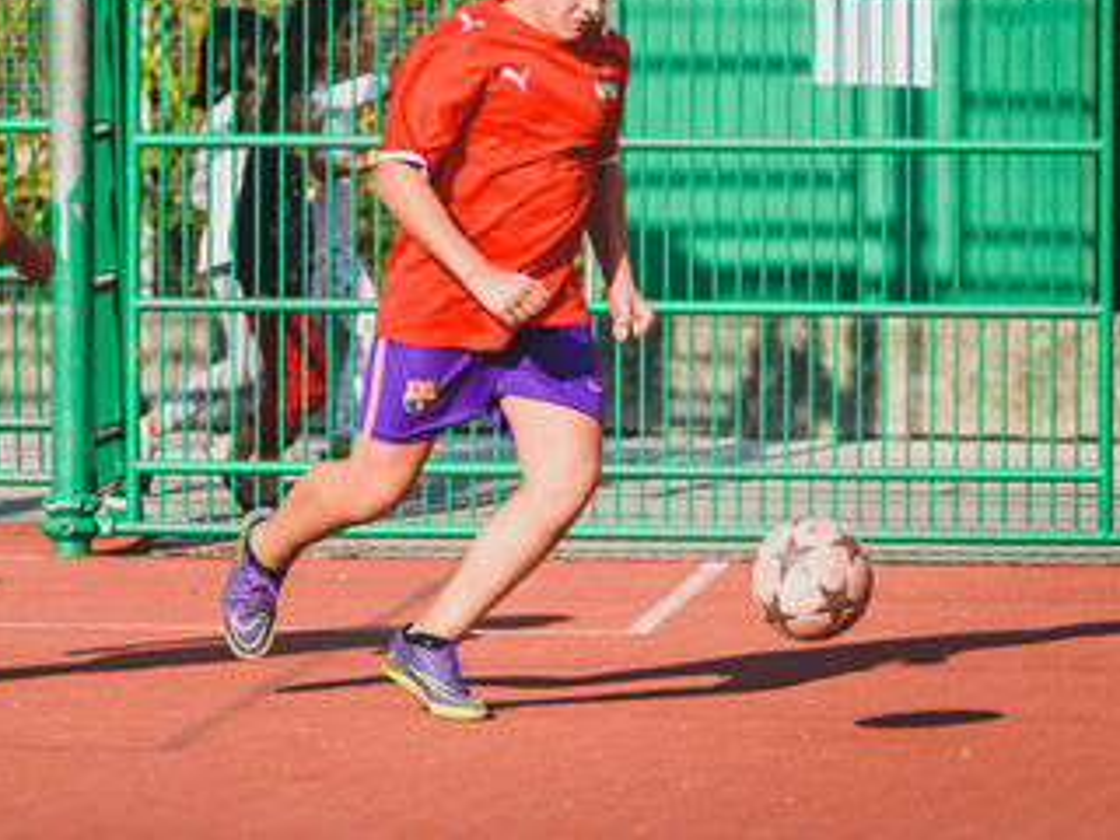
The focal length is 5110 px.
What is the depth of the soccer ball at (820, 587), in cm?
1144.8
